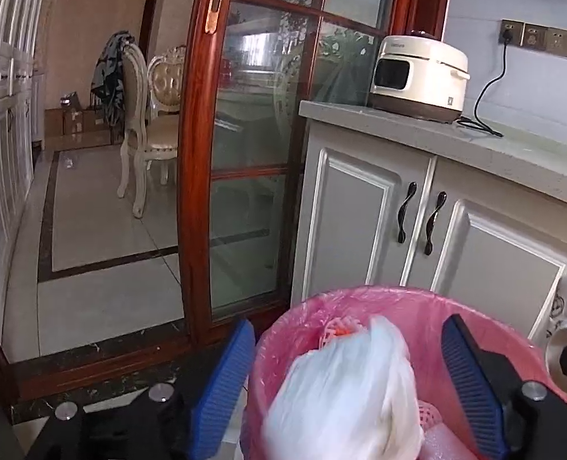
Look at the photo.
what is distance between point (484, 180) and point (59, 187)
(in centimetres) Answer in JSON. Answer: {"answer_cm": 293.8}
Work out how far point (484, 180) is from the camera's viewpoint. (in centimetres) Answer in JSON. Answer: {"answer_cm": 50.9}
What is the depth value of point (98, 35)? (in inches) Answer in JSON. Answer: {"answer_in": 145.6}
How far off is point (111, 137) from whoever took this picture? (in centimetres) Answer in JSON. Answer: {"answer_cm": 203.2}
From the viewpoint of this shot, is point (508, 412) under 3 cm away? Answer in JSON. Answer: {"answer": false}
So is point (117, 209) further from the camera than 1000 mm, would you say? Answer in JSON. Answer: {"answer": true}
